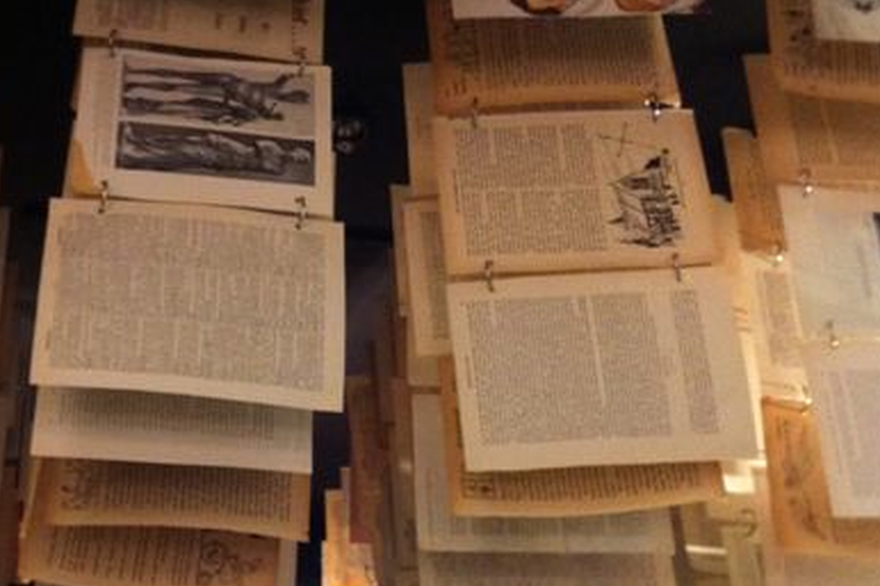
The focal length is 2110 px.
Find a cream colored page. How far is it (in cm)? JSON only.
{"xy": [190, 329], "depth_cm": 156.2}
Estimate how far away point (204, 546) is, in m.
1.725
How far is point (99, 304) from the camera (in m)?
1.556
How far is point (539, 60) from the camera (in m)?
1.744
